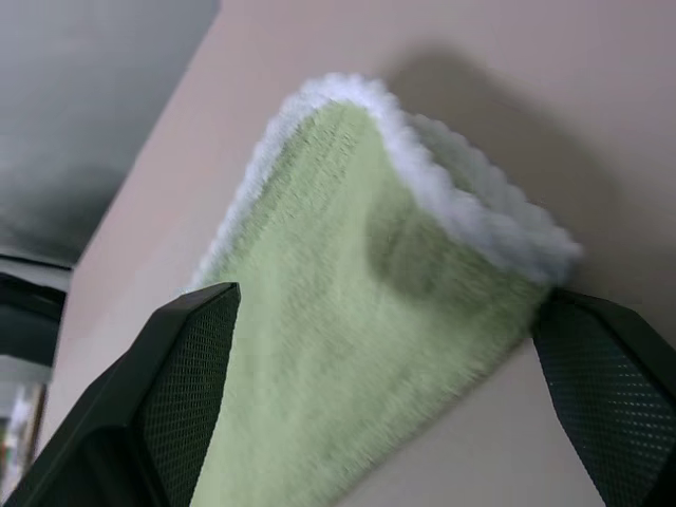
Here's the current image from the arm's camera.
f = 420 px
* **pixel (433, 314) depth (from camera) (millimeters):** 107
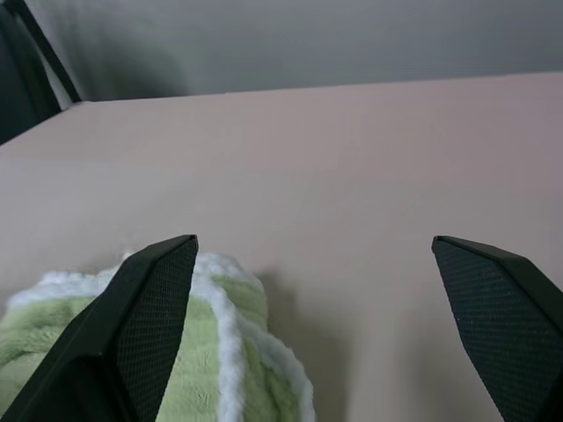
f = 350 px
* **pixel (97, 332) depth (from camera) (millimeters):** 58
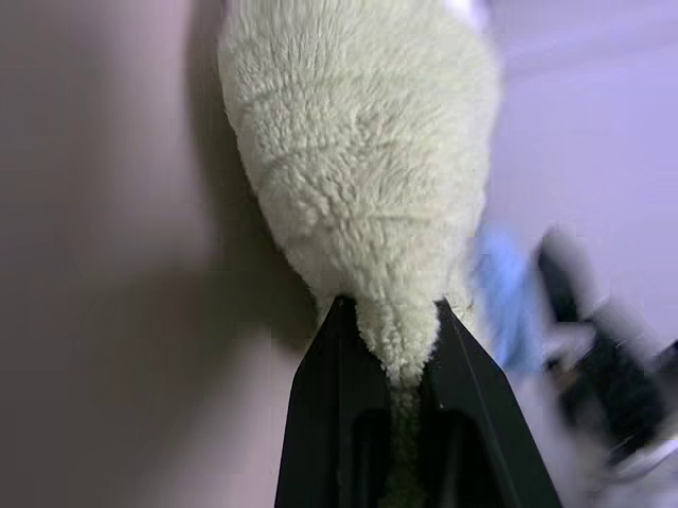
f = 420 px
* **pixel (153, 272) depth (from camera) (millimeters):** 86
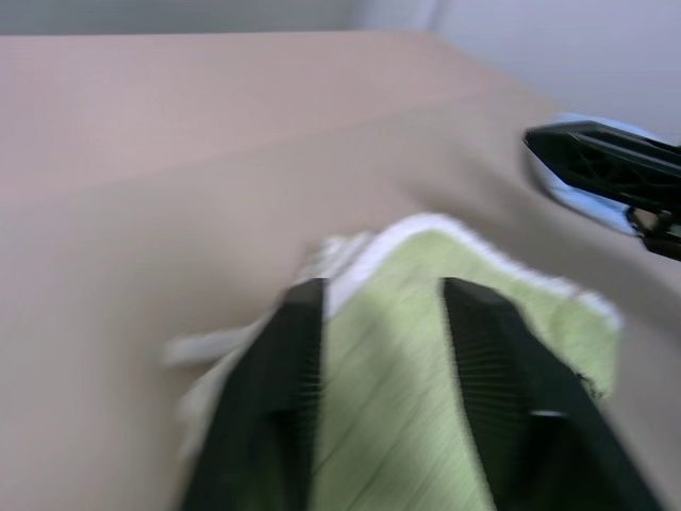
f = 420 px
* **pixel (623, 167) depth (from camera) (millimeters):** 177
